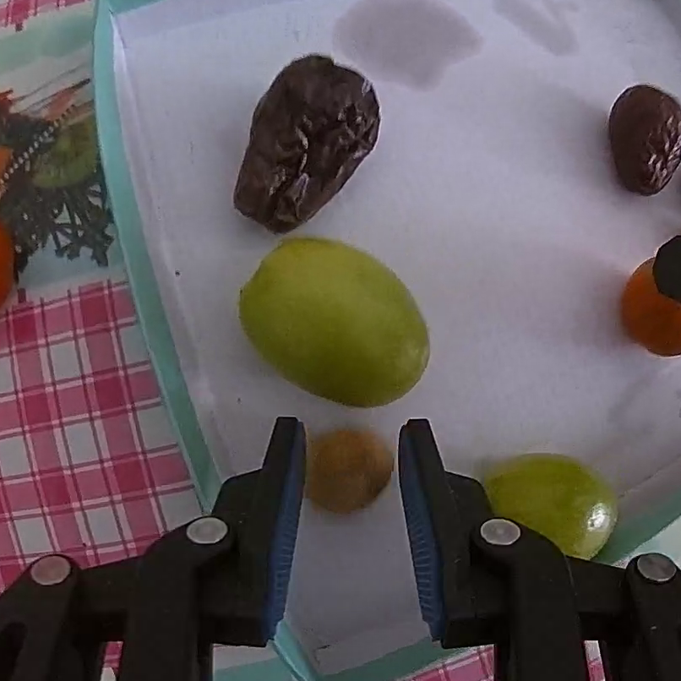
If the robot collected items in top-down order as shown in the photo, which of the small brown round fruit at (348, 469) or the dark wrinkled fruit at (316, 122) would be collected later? The small brown round fruit
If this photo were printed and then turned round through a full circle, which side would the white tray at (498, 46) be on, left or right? Right
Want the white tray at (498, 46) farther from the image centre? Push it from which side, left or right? Left
